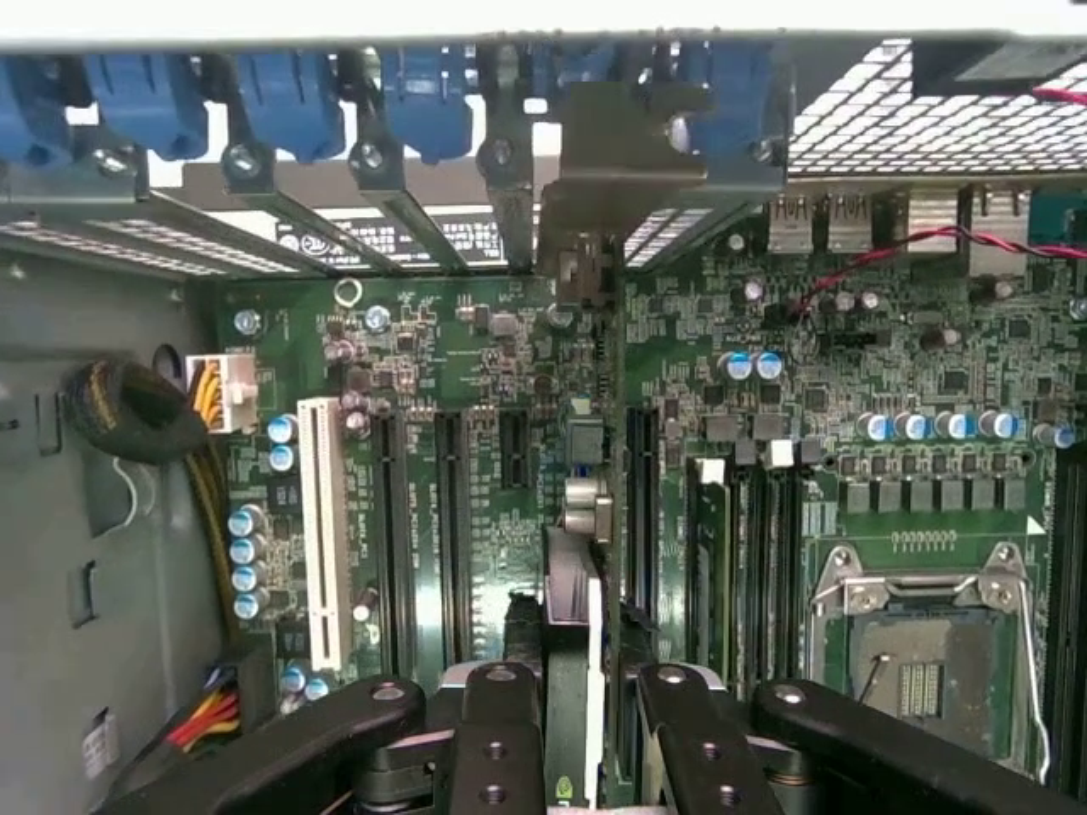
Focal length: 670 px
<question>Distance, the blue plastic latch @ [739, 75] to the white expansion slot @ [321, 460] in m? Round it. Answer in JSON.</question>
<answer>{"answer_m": 0.16}</answer>
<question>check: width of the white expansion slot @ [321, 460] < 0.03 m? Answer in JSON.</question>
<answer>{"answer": true}</answer>
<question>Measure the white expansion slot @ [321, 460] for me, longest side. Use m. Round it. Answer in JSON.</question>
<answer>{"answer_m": 0.09}</answer>
